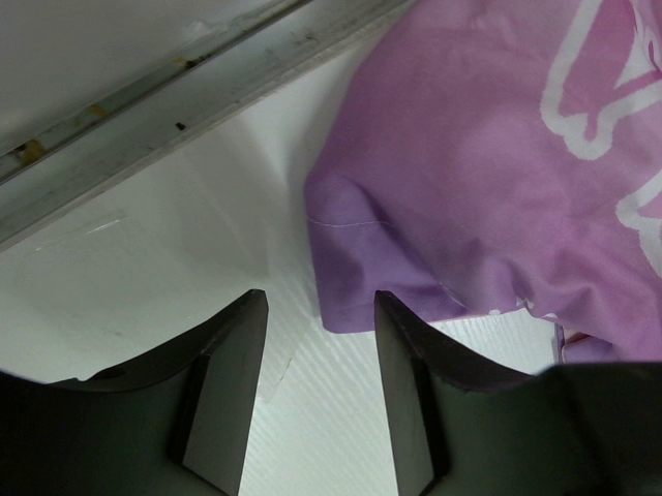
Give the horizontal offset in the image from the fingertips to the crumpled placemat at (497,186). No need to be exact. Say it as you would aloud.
right six centimetres
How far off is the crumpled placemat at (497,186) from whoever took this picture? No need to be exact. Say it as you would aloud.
fourteen centimetres
